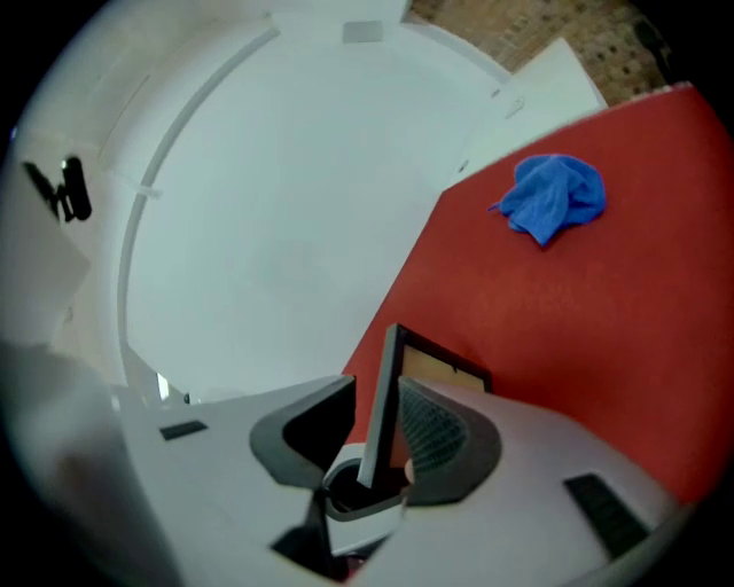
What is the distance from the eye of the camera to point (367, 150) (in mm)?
577

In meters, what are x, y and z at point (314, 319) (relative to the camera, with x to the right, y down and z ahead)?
(-0.227, 0.109, 0.673)

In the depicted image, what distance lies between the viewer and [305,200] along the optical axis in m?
0.587

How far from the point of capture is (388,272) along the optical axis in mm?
675

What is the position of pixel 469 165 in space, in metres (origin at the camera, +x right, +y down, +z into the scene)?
(0.353, -0.456, 0.491)

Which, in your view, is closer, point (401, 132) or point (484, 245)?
point (484, 245)

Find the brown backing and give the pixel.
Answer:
(437, 368)

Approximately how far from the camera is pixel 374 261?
0.662 meters

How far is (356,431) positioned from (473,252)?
19.77 inches

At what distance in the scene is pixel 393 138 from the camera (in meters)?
0.575

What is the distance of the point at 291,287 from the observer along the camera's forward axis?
2.095 ft

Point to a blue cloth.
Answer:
(551, 196)

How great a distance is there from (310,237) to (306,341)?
417 millimetres

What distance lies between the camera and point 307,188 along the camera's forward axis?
579 millimetres

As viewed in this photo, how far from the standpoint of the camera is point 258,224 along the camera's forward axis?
1.894ft

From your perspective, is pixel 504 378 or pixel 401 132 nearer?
pixel 504 378

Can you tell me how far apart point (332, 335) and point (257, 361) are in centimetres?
38.3

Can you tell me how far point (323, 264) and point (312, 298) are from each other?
5.59 inches

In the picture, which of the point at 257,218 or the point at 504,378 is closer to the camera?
the point at 504,378
